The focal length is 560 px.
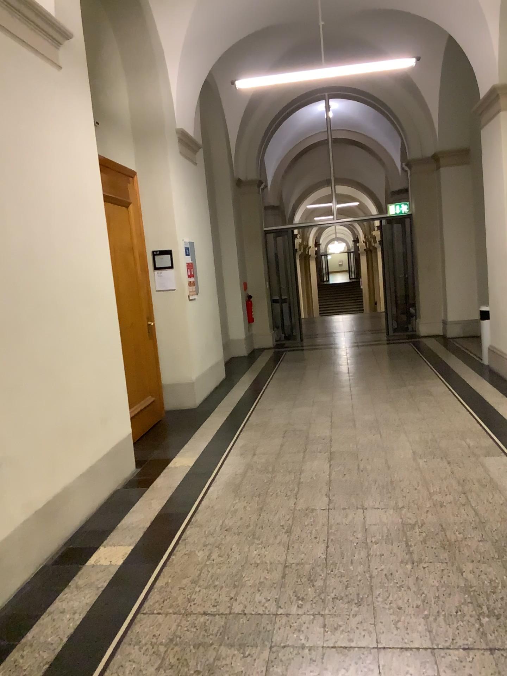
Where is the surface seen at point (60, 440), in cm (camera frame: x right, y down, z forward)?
(-110, 63, 322)

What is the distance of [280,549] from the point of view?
287 centimetres

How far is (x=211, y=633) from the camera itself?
225cm

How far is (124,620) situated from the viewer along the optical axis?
2.38 meters

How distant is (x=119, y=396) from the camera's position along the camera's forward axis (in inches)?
159

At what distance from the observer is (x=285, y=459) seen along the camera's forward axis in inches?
165

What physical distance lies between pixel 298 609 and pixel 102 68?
3.87 m

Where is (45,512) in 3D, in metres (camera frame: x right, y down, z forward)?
(-1.10, 0.96, 2.98)

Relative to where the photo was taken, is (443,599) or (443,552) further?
(443,552)

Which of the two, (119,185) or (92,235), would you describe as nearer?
(92,235)

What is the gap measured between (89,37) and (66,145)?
3.50ft

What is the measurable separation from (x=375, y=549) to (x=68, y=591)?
1480 millimetres

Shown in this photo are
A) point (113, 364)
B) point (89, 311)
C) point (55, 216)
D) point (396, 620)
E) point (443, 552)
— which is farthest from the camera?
point (113, 364)

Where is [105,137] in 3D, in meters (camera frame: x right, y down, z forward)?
(-1.09, -1.44, 4.19)

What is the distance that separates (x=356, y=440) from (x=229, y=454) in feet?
3.30

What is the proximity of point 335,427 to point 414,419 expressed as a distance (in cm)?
68

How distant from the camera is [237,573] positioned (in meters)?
2.68

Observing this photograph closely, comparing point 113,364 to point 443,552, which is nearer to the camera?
point 443,552

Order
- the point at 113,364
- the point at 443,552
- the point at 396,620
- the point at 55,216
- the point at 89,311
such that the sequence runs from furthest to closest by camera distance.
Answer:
the point at 113,364 > the point at 89,311 > the point at 55,216 > the point at 443,552 > the point at 396,620

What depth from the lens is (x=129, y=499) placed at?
369 cm

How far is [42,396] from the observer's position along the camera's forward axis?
10.0 ft

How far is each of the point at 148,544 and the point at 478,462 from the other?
223 cm

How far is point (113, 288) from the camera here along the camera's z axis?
15.3ft
